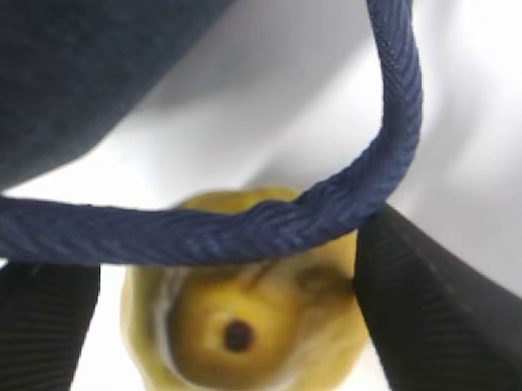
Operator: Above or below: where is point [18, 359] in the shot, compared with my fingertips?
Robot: In the shot, point [18, 359] is below the fingertips.
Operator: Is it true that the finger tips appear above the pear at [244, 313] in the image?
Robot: Yes.
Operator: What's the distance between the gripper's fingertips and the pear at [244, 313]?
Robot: Close to 2.2 centimetres.
